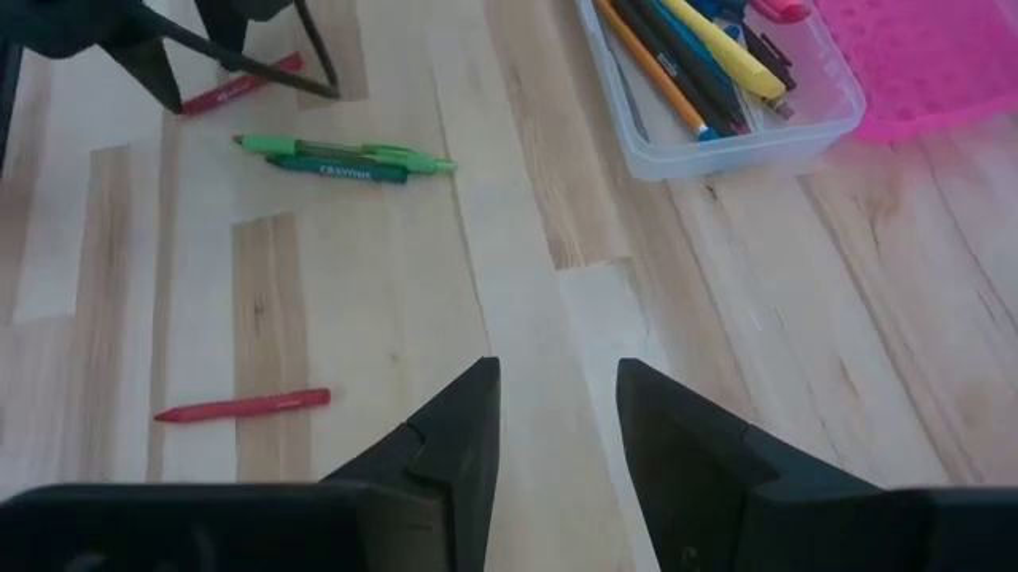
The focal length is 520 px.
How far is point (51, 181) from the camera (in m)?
0.316
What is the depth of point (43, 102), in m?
0.339
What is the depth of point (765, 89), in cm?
29.5
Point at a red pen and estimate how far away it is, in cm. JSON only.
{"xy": [309, 398], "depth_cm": 26.0}
